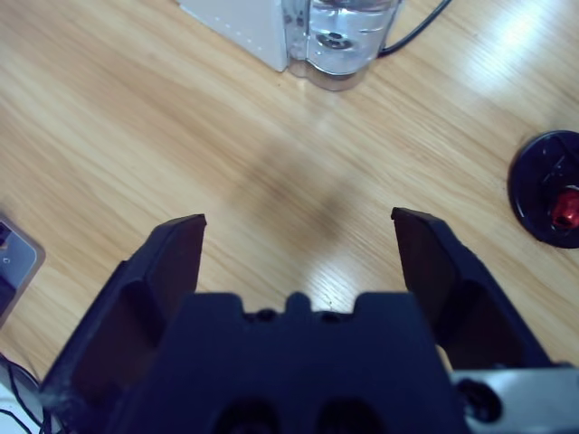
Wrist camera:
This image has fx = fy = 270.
The distance between the lens and point (549, 332) is 0.243 metres.
The distance between the camera and point (566, 37) comes out to 0.257 metres.
Point (11, 113) appears at a camera distance of 0.259 metres.
